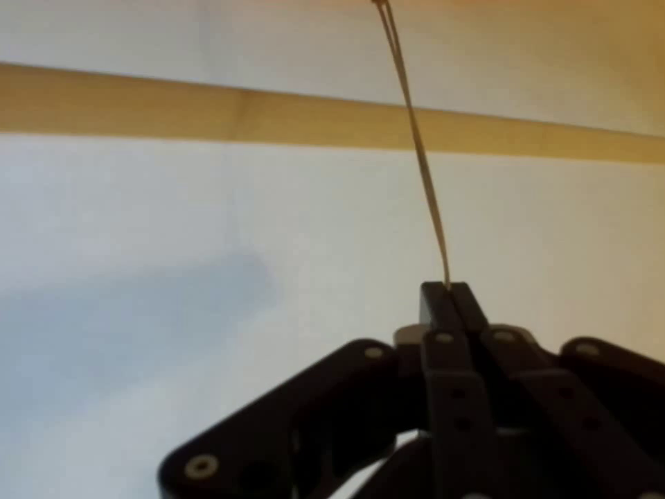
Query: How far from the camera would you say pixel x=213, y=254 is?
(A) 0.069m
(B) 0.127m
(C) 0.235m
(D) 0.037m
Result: (C)
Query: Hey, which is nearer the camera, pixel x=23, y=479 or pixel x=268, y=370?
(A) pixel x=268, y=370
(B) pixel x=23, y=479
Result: (B)
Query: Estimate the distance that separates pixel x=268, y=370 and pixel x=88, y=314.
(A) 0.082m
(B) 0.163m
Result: (A)
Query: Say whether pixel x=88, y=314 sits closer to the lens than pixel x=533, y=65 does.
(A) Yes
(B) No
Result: (A)
